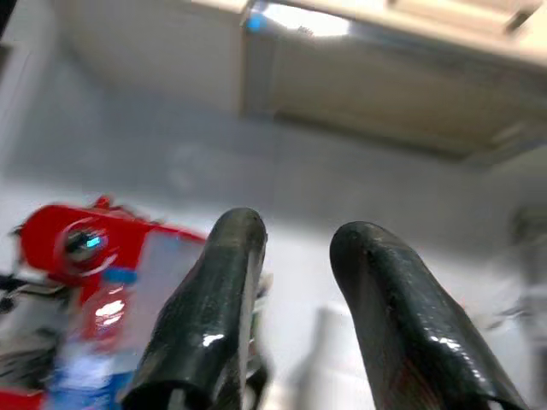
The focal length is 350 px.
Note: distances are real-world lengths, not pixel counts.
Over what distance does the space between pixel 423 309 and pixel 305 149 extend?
2.361 feet

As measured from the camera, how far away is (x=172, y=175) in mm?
748

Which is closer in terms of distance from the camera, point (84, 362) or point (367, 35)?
point (84, 362)

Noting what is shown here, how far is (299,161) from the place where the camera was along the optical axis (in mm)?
759

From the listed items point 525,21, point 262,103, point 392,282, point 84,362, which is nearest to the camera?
point 392,282

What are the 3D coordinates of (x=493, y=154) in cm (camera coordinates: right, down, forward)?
(48.5, -10.3, 75.8)

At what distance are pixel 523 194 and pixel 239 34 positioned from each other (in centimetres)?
72.0

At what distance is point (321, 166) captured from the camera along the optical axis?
761 millimetres

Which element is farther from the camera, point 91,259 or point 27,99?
point 27,99

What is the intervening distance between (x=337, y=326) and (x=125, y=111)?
0.631 meters

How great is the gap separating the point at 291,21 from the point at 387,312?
1.525 ft

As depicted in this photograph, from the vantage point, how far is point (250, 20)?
0.459 meters

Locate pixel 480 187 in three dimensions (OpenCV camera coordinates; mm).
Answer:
(473, -31, 785)

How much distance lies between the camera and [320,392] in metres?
0.454

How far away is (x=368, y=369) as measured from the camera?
77mm

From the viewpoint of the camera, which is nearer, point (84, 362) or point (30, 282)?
point (84, 362)

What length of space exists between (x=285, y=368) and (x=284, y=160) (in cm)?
41.2

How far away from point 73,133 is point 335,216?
0.590m

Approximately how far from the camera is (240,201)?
2.414 ft

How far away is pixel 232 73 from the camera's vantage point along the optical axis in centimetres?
60.0

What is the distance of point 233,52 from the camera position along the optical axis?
1.752 feet

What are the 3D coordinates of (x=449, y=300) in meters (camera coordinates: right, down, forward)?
(0.031, 0.018, 0.062)

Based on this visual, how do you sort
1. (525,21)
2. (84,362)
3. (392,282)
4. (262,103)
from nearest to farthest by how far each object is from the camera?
(392,282), (84,362), (525,21), (262,103)
